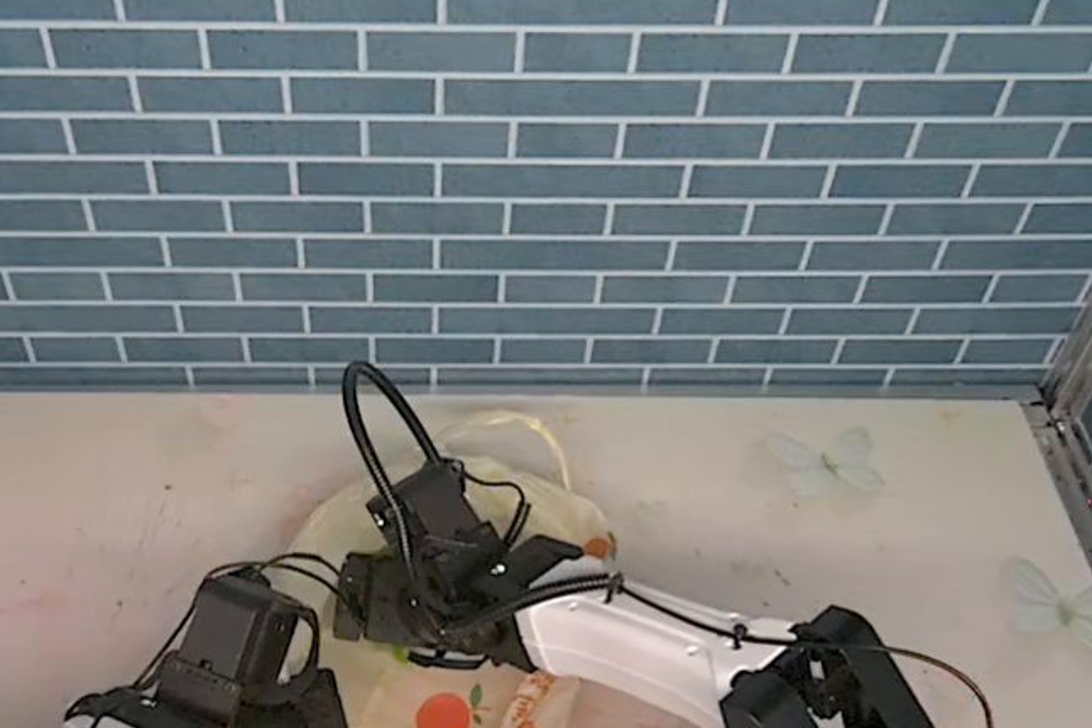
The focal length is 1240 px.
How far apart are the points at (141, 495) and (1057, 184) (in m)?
0.867
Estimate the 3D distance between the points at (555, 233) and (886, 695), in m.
0.609
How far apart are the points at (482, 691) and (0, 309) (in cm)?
59.7
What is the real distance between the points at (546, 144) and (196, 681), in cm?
57.4
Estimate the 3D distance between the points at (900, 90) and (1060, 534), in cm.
43.9
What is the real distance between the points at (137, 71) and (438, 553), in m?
0.485
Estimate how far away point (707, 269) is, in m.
1.156
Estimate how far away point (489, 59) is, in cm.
99.2
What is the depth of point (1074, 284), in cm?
118.1
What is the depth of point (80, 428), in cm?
122.0
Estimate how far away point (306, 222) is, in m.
1.113
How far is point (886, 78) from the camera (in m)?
1.005
